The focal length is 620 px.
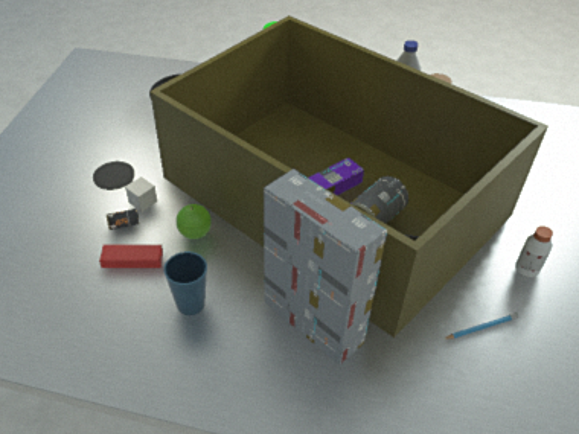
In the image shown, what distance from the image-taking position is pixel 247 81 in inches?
54.07

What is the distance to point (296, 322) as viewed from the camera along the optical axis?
104.9 centimetres

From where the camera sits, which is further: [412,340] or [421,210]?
[421,210]

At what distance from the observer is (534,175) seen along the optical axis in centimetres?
136.3

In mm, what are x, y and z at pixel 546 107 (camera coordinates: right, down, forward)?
(605, -259, 1540)

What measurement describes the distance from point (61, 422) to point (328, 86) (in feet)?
3.712

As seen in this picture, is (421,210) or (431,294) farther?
(421,210)

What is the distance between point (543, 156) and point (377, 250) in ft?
2.349

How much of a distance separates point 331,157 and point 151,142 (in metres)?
0.414

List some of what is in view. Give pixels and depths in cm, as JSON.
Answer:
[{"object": "box", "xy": [320, 264], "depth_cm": 90.1}, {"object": "block", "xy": [131, 256], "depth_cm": 113.7}, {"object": "bottle", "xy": [535, 252], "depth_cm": 112.1}, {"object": "cup", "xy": [188, 271], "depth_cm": 107.4}]

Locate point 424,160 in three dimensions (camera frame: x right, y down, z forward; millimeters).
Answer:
(281, -118, 1336)

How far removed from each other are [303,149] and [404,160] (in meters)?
0.220

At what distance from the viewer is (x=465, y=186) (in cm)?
129.9

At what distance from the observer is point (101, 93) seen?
1.554m

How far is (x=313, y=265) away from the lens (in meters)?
0.918

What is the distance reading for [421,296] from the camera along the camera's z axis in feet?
3.457

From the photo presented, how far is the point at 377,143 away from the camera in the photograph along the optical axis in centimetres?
140.2
